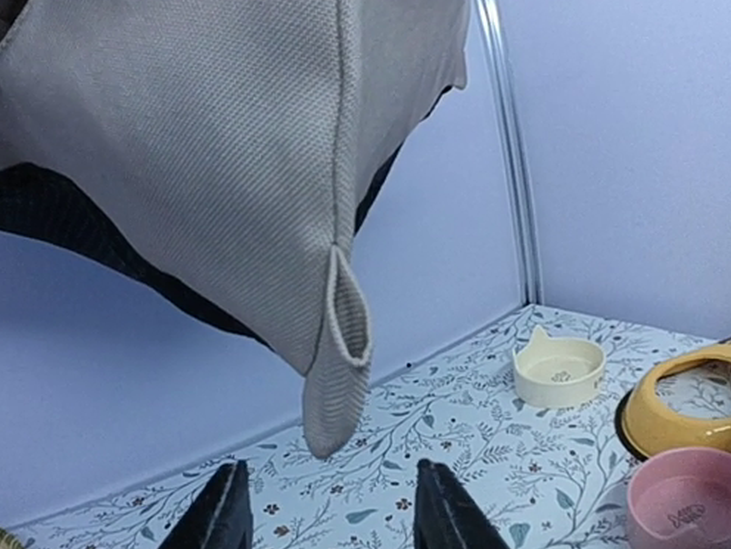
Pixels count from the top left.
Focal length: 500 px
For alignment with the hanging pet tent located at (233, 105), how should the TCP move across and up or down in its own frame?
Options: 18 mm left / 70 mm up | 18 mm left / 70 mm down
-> 18 mm left / 70 mm up
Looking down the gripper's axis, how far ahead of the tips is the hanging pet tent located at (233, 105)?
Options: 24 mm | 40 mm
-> 24 mm
